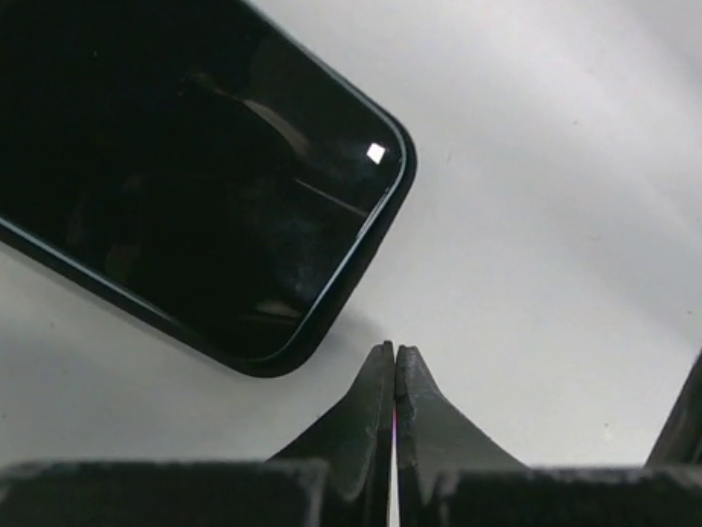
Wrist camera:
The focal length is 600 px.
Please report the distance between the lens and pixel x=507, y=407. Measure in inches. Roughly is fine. Roughly 7 in from the viewpoint.
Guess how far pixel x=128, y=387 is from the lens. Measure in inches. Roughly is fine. It's about 6 in away.
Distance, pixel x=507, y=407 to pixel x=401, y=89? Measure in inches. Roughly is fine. About 4 in apart.
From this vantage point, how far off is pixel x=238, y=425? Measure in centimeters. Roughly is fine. About 15 cm.
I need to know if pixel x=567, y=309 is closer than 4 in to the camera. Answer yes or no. no
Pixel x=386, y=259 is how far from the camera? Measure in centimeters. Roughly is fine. Close to 17 cm.
